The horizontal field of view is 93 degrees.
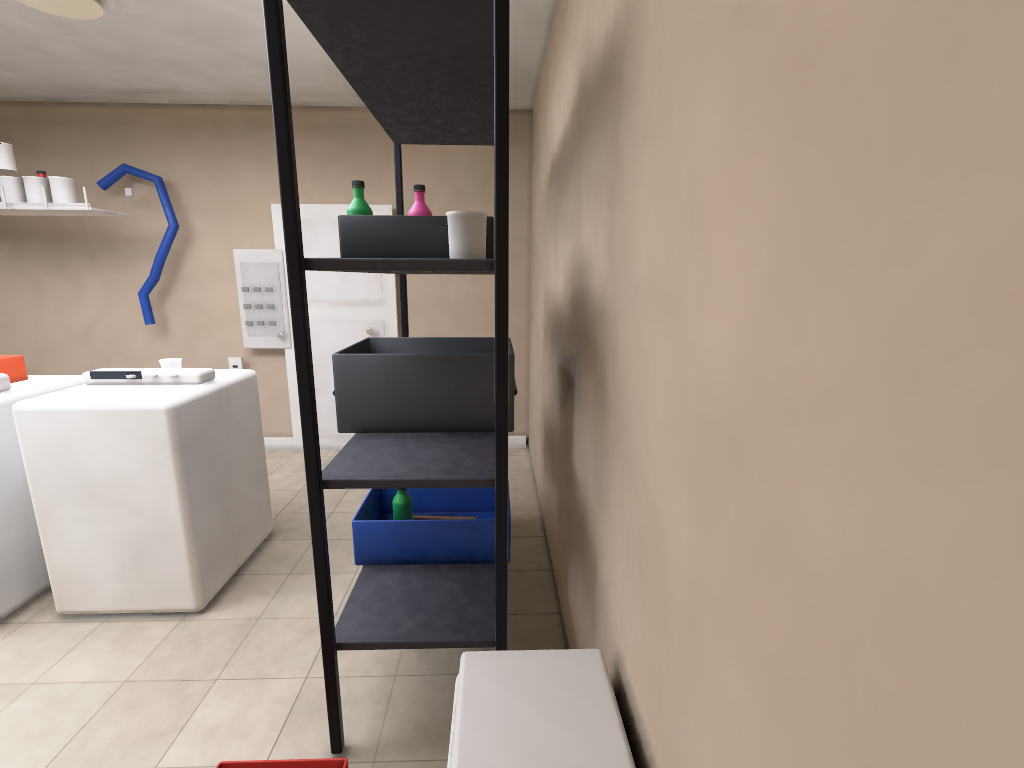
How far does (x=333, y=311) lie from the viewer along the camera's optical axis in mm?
3840

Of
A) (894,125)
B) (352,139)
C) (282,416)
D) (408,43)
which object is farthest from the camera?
(282,416)

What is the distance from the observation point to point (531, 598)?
7.210ft

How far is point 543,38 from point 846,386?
9.326 ft

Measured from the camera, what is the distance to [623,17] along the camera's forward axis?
107.9 centimetres

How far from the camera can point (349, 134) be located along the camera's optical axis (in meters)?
3.65

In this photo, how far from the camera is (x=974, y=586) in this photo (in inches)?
11.43

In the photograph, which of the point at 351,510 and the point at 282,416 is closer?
the point at 351,510

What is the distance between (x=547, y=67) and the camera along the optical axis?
8.673 feet

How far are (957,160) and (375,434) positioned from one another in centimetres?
161.0

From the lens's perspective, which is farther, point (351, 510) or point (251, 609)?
point (351, 510)

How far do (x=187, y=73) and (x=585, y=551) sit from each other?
3662 mm

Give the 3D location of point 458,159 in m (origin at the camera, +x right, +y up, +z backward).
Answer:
(-0.408, 1.712, -3.712)

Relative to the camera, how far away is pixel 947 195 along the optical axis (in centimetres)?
30.7

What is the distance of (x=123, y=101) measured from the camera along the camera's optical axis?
3529 mm

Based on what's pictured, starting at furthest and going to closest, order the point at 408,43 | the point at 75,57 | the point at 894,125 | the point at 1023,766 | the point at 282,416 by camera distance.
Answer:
the point at 282,416 > the point at 75,57 > the point at 408,43 > the point at 894,125 > the point at 1023,766

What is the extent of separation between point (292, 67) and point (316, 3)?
222.1 cm

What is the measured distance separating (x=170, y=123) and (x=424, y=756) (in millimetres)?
4347

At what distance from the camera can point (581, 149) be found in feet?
5.28

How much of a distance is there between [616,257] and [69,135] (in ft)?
14.90

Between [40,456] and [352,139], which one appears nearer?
[40,456]

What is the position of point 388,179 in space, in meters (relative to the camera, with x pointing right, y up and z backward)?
(-0.945, 1.565, -3.726)

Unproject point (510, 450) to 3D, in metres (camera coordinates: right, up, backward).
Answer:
(-0.013, -0.557, -4.081)
